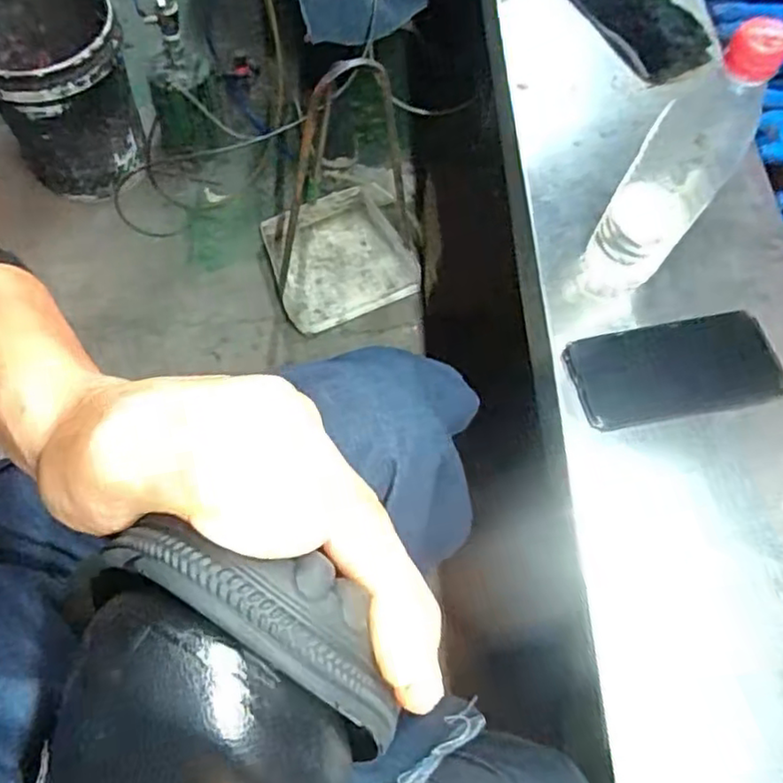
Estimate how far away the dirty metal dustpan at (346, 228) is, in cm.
151.4
